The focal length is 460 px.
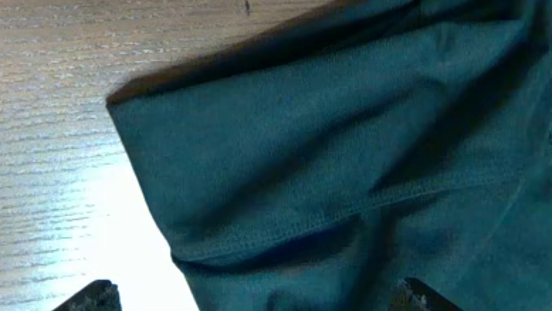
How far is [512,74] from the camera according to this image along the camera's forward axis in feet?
0.715

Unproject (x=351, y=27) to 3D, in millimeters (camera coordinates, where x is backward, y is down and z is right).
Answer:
(-209, -58, 34)

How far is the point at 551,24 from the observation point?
20.8cm

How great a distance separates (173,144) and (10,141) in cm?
6.4

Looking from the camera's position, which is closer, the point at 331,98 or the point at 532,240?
the point at 331,98

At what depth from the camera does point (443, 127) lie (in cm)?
22.0

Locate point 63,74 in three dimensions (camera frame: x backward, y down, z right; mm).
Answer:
(-179, -32, -85)

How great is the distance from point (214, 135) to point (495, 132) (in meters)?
0.130

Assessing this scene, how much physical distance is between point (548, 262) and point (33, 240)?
24.7 cm

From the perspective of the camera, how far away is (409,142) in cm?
21.9

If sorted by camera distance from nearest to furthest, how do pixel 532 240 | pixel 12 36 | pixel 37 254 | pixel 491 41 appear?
pixel 12 36 → pixel 37 254 → pixel 491 41 → pixel 532 240

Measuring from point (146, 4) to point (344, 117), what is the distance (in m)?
0.097

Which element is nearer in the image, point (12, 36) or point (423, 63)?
point (12, 36)

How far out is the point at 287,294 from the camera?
21.2cm

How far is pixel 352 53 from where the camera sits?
202 mm

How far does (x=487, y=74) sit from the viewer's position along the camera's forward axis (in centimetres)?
22.0

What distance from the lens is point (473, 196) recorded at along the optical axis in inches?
8.82

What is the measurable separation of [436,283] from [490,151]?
67 mm

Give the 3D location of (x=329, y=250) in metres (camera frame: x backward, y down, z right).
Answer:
(-0.216, 0.044, 0.025)

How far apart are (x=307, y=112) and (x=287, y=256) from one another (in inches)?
2.60

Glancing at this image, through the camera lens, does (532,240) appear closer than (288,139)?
No

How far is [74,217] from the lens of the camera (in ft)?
0.634

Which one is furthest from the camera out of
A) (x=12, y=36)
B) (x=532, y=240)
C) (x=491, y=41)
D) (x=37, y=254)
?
(x=532, y=240)
